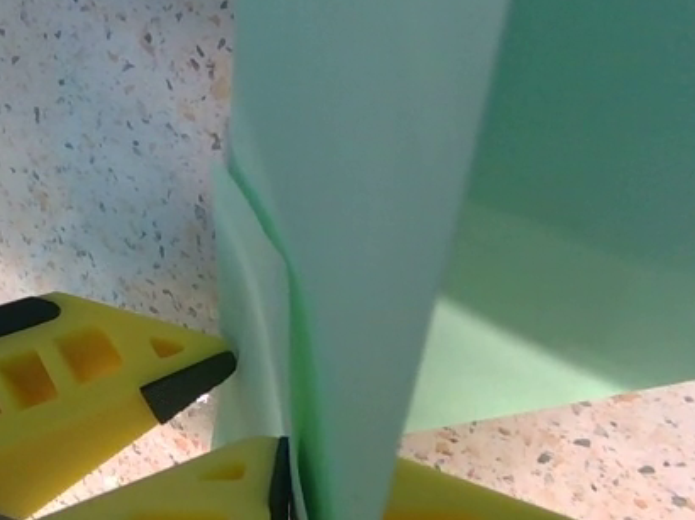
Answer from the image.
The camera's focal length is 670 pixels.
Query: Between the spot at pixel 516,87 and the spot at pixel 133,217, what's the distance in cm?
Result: 9.6
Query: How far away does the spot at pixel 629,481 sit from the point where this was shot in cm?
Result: 11.6
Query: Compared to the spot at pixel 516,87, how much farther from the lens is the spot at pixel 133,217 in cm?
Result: 5.7
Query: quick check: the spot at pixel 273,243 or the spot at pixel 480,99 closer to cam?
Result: spot at pixel 480,99
